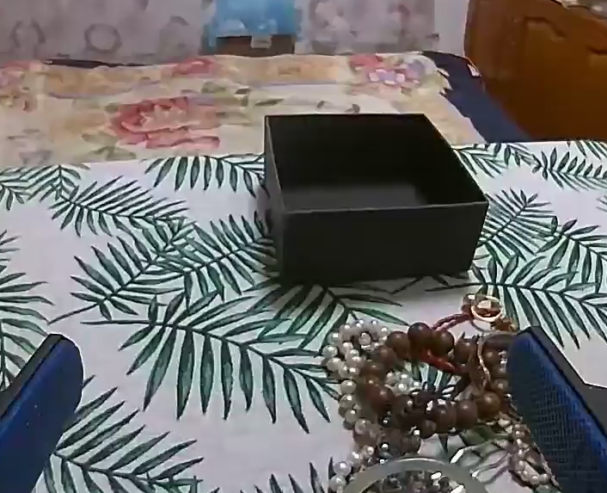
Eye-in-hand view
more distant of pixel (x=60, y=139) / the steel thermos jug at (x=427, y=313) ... not visible
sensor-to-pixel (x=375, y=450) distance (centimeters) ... 23
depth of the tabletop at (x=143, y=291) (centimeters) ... 32
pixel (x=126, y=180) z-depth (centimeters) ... 41
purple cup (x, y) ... not in view
